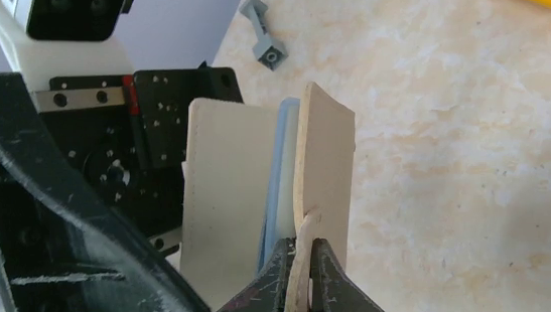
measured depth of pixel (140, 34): 28.9 in.
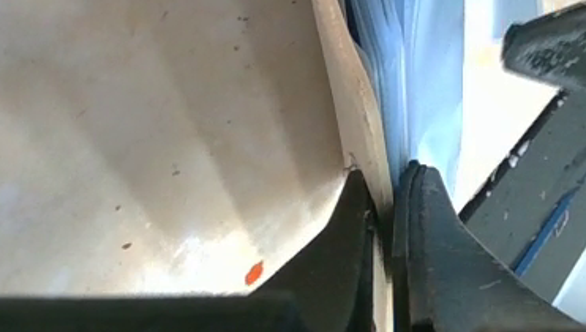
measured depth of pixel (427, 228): 4.3 in.
